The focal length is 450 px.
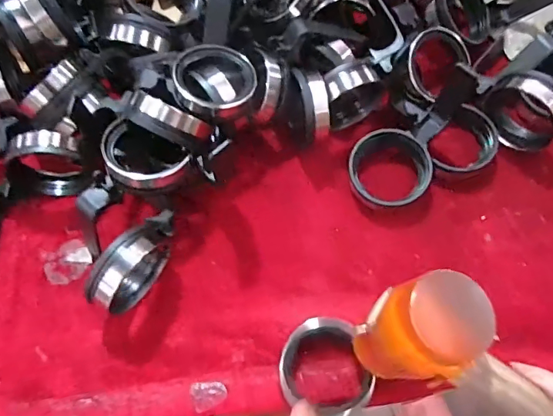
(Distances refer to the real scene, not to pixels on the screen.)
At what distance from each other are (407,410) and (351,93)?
2.551 feet

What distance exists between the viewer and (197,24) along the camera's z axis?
418 mm

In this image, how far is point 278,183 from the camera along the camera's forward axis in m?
0.428

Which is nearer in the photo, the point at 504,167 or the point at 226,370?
the point at 226,370

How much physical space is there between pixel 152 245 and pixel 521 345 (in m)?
0.298

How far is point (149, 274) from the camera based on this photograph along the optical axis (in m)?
0.382

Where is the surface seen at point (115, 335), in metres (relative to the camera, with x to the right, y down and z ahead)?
(-0.135, 0.106, 0.379)

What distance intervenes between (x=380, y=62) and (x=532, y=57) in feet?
0.482

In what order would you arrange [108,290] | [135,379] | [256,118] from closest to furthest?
[108,290]
[135,379]
[256,118]

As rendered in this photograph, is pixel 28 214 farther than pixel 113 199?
Yes

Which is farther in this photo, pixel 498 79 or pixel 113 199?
pixel 498 79

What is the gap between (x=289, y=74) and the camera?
399 millimetres

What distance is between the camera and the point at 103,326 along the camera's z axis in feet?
1.254

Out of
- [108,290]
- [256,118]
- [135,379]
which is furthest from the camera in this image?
[256,118]

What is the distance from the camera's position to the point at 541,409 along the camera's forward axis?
0.280 metres

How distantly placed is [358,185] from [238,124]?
0.120 meters

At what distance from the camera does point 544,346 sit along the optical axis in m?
0.358

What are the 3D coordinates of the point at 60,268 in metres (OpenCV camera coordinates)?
(-0.190, 0.054, 0.399)

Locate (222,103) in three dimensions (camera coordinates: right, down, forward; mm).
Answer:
(-46, -89, 386)

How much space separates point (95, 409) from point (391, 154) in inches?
13.06

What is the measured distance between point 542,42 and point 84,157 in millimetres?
429

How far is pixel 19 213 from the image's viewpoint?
1.366 ft

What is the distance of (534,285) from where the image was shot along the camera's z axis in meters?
0.381
